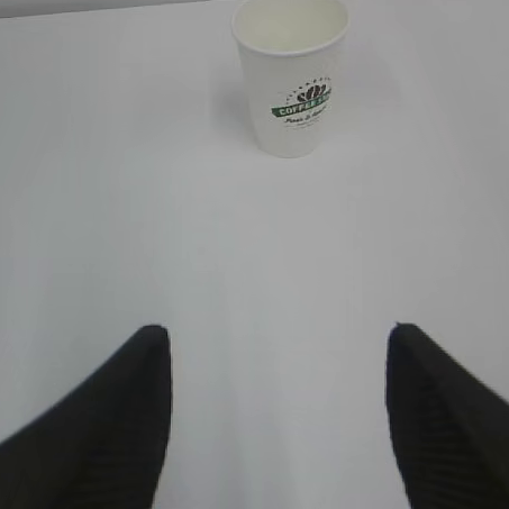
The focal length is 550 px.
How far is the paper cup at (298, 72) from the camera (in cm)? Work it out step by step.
Physical size ≈ 7.7 cm
Edge pixels: (243, 72), (339, 72)
Size in the image = 339 - 243 = 96 px
Depth = focal length * physical size / size in the image = 550 * 7.7 / 96 = 44.1 cm
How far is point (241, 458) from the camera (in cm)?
33.3
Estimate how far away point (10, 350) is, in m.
0.380
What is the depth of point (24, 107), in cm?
53.7
